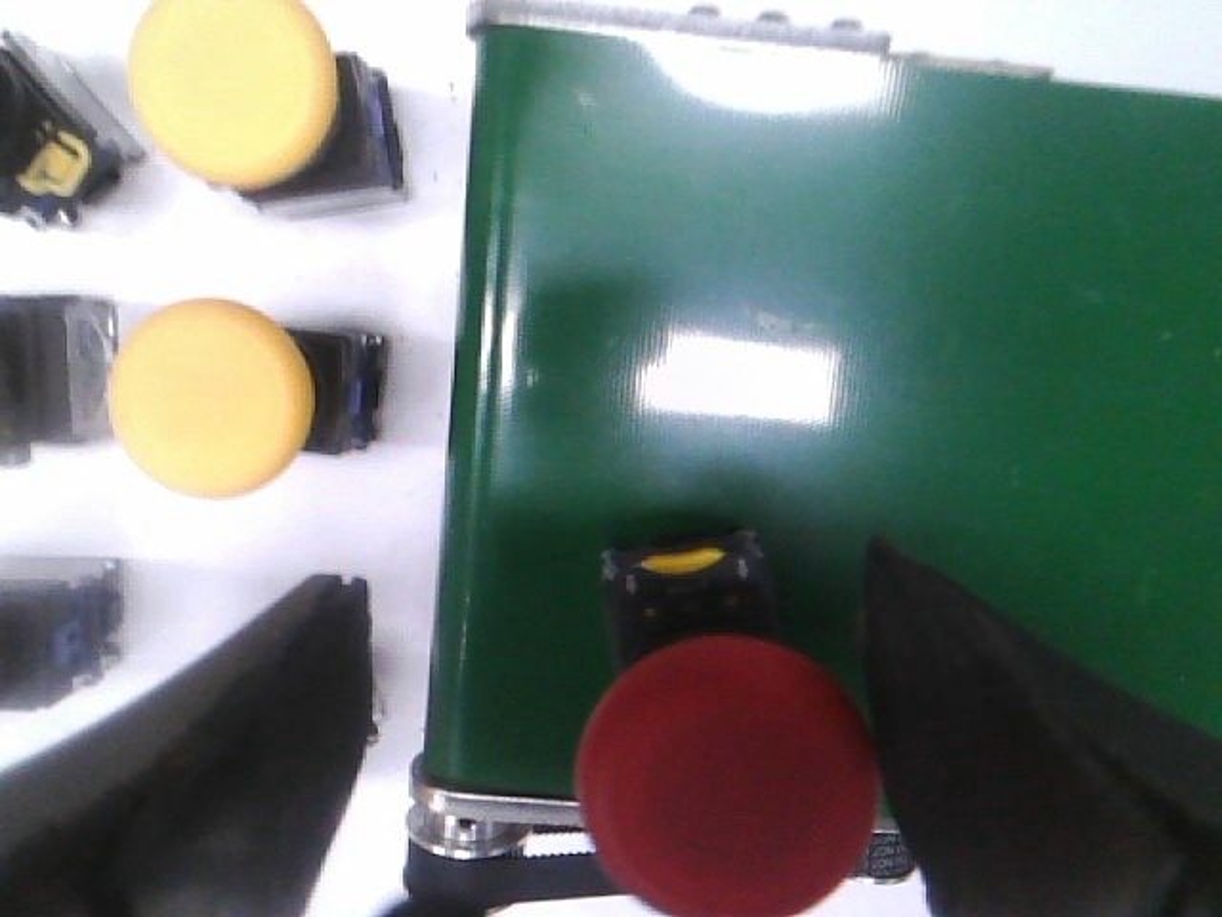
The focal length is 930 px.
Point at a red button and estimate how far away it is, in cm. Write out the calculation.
Location: (726, 774)
Edge pixels: (577, 775), (879, 775)
Apparent size = 879 - 577 = 302 px
Physical size ≈ 3.9 cm
Distance = focal length · physical size / apparent size = 930 · 3.9 / 302 = 12.0 cm
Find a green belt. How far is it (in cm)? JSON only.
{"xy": [860, 287], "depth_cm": 18.6}
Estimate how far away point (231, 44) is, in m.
0.174
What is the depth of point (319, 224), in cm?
25.2
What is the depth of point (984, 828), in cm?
9.0
